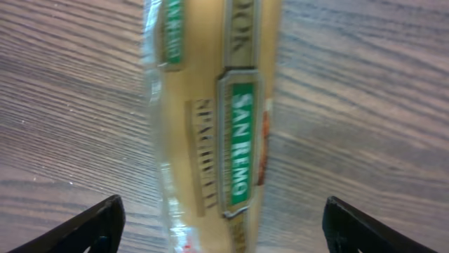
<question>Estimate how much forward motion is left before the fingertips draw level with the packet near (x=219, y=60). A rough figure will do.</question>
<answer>3 cm or so.</answer>
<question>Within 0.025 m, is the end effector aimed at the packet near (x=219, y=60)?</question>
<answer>No.</answer>
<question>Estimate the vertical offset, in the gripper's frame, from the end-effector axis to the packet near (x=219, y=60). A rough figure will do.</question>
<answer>It's 6 cm up in the gripper's frame.</answer>
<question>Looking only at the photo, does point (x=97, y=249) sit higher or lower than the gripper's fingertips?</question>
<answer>Point (x=97, y=249) is lower in the photo.</answer>
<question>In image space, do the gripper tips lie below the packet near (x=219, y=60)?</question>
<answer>Yes.</answer>
